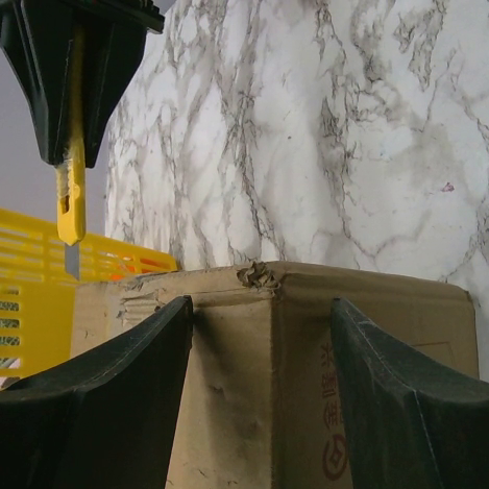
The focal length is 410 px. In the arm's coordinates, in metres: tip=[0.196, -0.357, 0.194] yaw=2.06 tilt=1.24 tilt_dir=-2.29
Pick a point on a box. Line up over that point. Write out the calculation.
Box: at (260, 433)
Where the gripper would land: (260, 306)
Error right in the image ~ 0.010 m
Error up in the image ~ -0.041 m
Image right, in the arm's axes = (cos(yaw), sin(yaw)) = (cos(2.06), sin(2.06)) = (-0.470, 0.883)
Image up, in the arm's axes = (-sin(yaw), cos(yaw)) = (-0.883, -0.470)
Move = error right * image right + error up * image up = 0.010 * (-0.470, 0.883) + (-0.041) * (-0.883, -0.470) = (0.032, 0.028) m
New position = tip + move = (0.196, -0.357) + (0.032, 0.028) = (0.228, -0.329) m
Length of the move = sqrt(0.032**2 + 0.028**2) = 0.043 m
Lined up before the move (within 0.02 m)? 0.043 >= 0.02, so no
